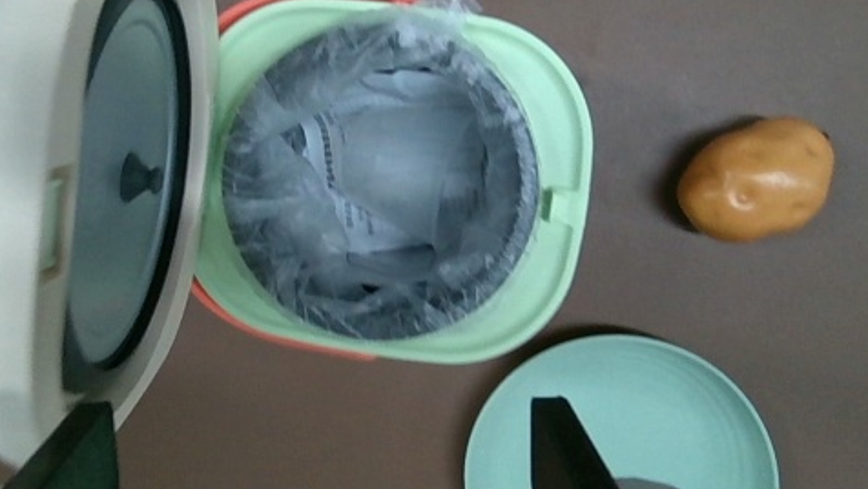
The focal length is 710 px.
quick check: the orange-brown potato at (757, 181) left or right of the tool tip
right
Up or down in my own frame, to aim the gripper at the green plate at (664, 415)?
down
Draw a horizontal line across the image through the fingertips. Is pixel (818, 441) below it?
yes
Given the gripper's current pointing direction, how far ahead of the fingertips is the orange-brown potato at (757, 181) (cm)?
25.4 cm
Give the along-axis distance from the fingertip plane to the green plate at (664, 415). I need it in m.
0.289 m
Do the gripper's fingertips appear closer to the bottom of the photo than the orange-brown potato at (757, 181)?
yes
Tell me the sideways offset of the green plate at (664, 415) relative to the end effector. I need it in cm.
right by 20.0 cm
